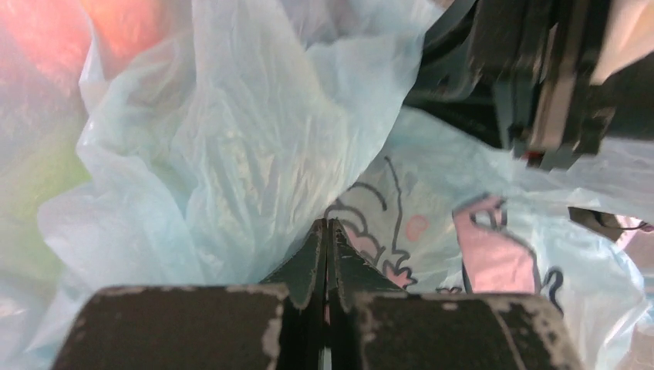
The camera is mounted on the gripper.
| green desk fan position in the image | no green desk fan in this image |
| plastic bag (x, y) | (230, 146) |
